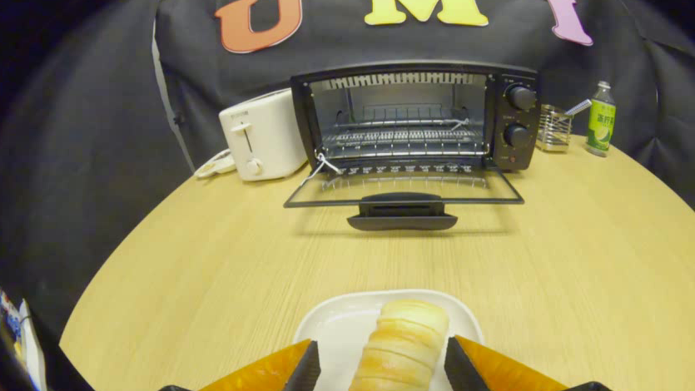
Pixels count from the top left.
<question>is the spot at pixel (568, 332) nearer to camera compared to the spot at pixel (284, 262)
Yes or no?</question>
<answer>yes</answer>
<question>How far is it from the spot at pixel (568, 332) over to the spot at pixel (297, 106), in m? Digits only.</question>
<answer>0.425</answer>
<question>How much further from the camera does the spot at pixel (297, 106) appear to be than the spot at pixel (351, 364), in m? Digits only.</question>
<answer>0.212</answer>
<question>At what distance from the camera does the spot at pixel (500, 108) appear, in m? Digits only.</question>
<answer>0.302</answer>
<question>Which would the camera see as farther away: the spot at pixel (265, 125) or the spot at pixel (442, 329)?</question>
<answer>spot at pixel (265, 125)</answer>
